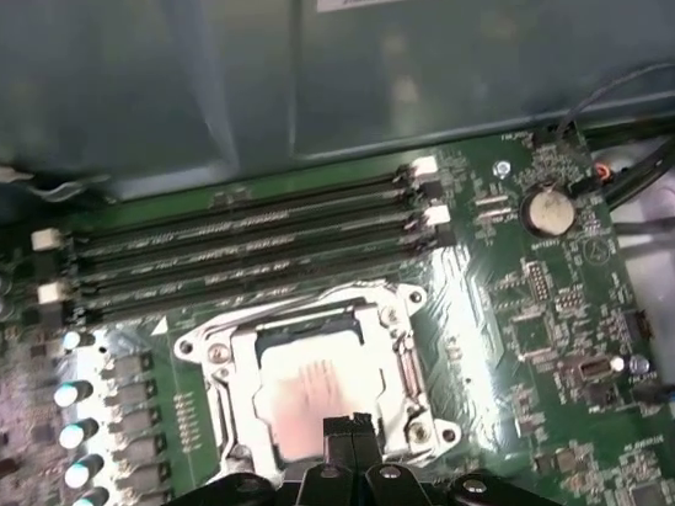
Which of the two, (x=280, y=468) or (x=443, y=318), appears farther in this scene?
(x=443, y=318)

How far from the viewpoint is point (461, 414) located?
0.652ft

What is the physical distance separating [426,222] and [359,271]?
33mm

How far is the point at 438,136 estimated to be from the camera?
21.0 centimetres

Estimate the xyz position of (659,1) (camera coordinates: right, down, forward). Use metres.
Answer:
(0.092, -0.072, 0.141)

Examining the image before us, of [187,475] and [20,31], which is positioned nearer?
[20,31]

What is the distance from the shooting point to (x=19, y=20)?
3.61 inches

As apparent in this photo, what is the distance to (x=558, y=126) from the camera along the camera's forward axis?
8.37 inches

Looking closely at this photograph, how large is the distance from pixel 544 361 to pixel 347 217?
0.333 feet

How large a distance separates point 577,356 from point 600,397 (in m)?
0.02

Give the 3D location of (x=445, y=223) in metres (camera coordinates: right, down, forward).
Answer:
(0.042, -0.012, 0.193)

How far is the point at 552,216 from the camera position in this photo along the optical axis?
210 mm

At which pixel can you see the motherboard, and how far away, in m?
[519,317], 0.208 m

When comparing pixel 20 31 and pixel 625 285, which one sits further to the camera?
pixel 625 285

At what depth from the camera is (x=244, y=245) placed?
0.20m

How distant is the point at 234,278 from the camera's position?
0.642 ft

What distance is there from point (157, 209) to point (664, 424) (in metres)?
0.23

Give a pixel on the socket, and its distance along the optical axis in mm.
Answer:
[203,352], 188 mm

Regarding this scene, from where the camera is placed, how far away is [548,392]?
0.670 ft
